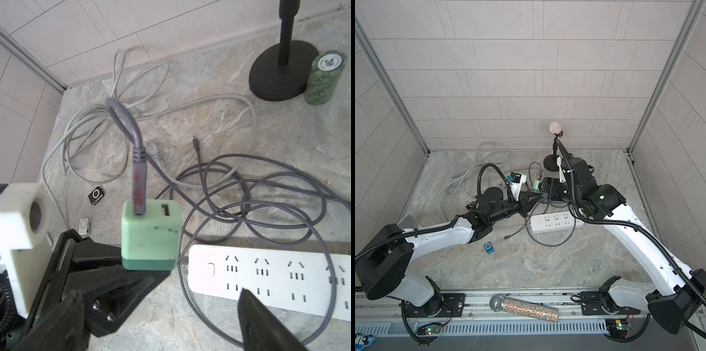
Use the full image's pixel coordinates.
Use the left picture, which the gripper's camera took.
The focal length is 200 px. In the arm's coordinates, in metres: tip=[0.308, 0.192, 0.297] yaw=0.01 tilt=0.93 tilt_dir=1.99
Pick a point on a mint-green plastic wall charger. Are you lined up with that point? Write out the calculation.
Mint-green plastic wall charger: at (150, 236)
Spot straight below the gripper: (235, 276)
Error right in the image ≈ -0.021 m
Error up in the image ≈ 0.031 m
Image right, in the arm's axes = (cos(yaw), sin(yaw)) = (cos(0.01), sin(0.01)) = (1.000, 0.010)
Image up, in the arm's axes = (-sin(yaw), cos(yaw)) = (-0.010, 1.000)
Move = error right · image right + error up · image up = -0.021 · (1.000, 0.010) + 0.031 · (-0.010, 1.000) = (-0.021, 0.031) m
Goal = tip + move = (0.308, 0.192) + (-0.021, 0.031) = (0.287, 0.223) m
Length of the move = √((-0.021)² + 0.031²) = 0.037 m
Lined up (within 0.02 m)? 0.037 ≥ 0.02, so no
